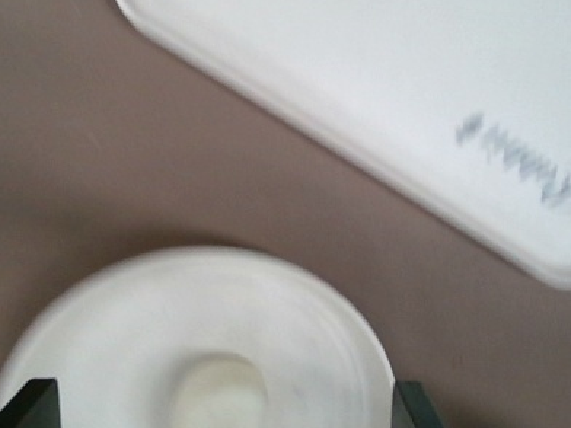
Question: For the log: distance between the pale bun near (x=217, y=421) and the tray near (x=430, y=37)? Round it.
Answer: Around 21 cm

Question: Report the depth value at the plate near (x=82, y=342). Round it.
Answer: Around 26 cm

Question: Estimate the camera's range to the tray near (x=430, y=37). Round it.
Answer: Around 27 cm

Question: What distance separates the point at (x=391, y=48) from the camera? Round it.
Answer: Around 27 cm

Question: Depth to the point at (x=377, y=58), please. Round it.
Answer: Around 27 cm

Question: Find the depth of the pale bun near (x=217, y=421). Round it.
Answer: Around 28 cm

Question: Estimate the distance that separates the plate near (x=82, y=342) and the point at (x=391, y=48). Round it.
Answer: Around 20 cm

